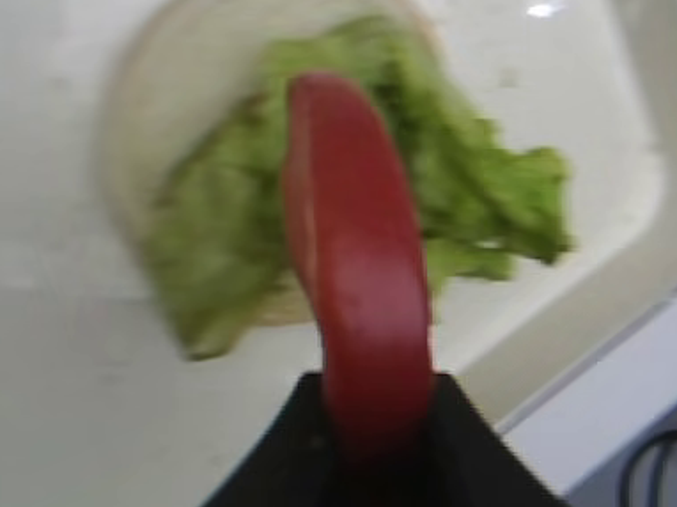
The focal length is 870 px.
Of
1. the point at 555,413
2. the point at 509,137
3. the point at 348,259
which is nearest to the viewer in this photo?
the point at 348,259

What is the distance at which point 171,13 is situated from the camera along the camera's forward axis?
0.202 metres

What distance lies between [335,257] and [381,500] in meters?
0.031

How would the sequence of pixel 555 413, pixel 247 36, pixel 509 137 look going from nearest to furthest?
pixel 247 36 < pixel 509 137 < pixel 555 413

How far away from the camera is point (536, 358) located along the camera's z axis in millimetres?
263

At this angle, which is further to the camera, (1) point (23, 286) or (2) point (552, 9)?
(2) point (552, 9)

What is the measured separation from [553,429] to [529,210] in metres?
0.113

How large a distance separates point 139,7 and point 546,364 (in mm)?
152

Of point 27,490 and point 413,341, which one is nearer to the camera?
point 413,341

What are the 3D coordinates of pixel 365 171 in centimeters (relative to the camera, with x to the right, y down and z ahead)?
(0.3, -1.0, 10.0)

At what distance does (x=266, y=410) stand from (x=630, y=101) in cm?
14.5

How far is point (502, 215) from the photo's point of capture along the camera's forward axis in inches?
8.19

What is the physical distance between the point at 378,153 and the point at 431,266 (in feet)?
0.349

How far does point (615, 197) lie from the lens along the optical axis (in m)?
0.275

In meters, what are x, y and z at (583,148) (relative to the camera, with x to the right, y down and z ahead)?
(0.076, -0.033, 0.265)

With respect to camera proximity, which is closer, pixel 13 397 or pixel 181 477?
pixel 13 397

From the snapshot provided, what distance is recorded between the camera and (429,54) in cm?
20.9

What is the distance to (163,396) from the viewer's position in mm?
237

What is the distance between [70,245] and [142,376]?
0.133 feet

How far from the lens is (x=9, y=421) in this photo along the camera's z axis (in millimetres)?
224

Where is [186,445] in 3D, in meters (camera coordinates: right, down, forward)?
(-0.042, 0.053, 0.243)

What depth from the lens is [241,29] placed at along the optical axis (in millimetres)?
205

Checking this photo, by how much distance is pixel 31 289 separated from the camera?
21.8 cm
